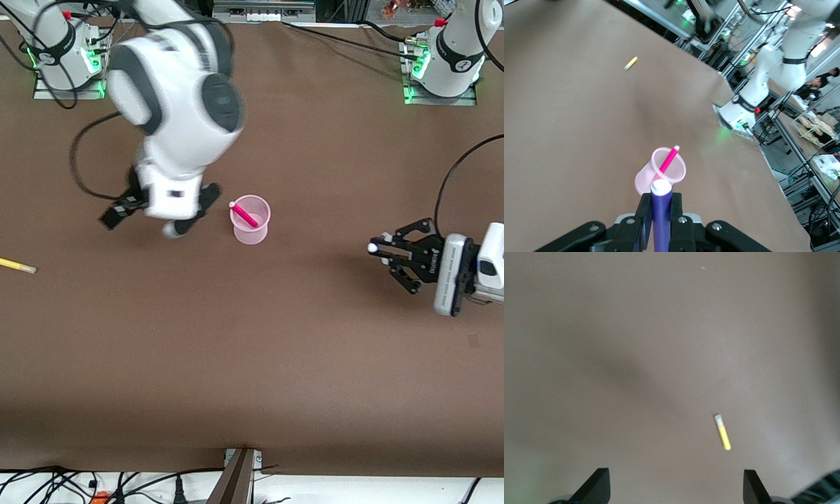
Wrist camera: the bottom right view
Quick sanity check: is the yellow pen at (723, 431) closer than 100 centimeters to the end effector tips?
Yes
